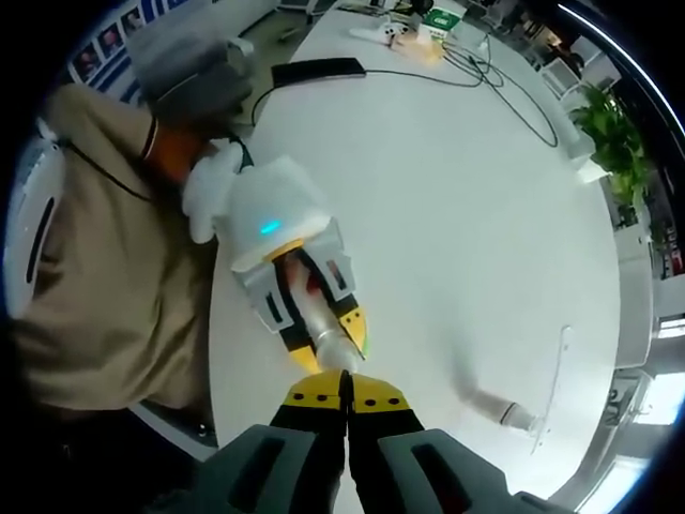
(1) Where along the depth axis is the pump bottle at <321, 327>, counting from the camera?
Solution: 22 cm.
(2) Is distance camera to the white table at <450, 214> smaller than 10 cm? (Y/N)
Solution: N.
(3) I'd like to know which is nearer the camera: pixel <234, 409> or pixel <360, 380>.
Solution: Pixel <360, 380>.
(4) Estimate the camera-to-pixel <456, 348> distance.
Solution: 24 cm.
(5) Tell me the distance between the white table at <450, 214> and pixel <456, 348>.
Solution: 17 cm.
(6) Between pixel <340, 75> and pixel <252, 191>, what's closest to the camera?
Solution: Pixel <252, 191>.
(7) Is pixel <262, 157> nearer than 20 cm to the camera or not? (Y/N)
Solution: N.
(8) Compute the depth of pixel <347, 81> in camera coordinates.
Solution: 30 cm.
